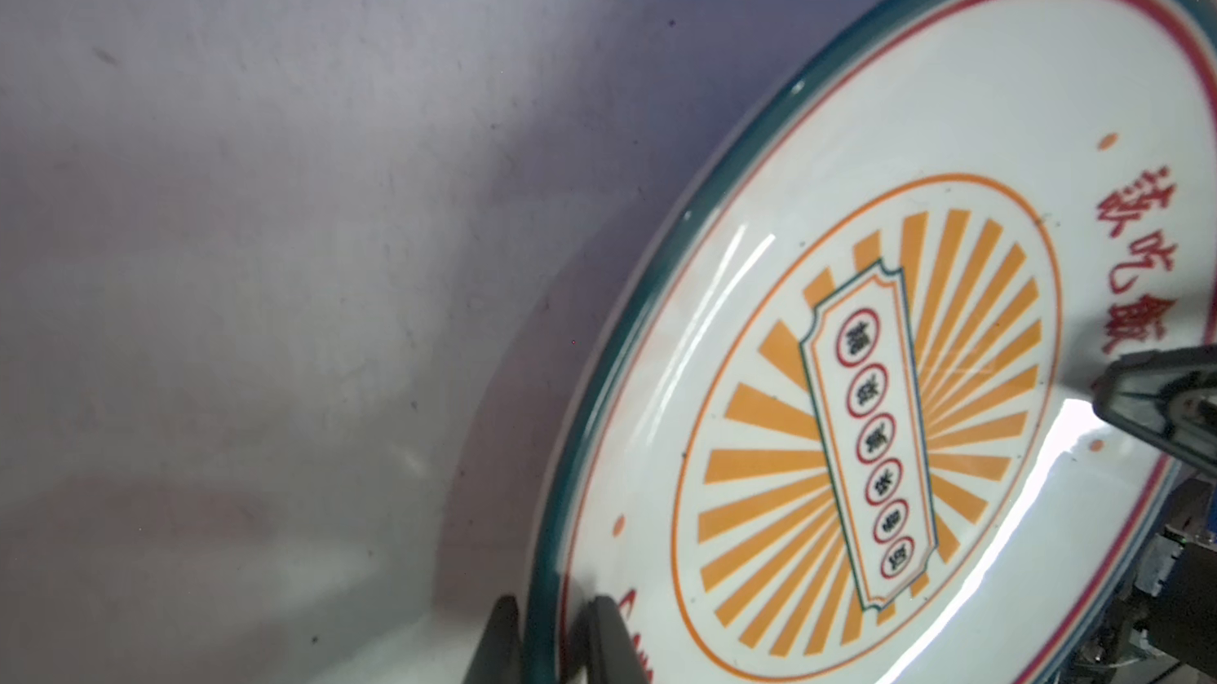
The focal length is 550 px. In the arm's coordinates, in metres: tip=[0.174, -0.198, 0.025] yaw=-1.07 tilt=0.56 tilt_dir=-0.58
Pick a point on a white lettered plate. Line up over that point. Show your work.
White lettered plate: at (851, 500)
Where the gripper would land: (547, 636)
Gap right in the image ≈ 0.084 m
Gap up in the image ≈ 0.001 m
Image right, in the arm's axes = (cos(yaw), sin(yaw)) = (cos(-1.07), sin(-1.07)) = (0.480, -0.877)
Image up, in the arm's axes = (-sin(yaw), cos(yaw)) = (0.877, 0.480)
Move = gap right × image right + gap up × image up = 0.084 × (0.480, -0.877) + 0.001 × (0.877, 0.480) = (0.041, -0.073) m
Target = tip + move = (0.174, -0.198) + (0.041, -0.073) = (0.215, -0.271) m
Distance to move = √(0.041² + (-0.073)²) = 0.084 m
Lined up before moving (within 0.02 m)? 0.084 ≥ 0.02, so no
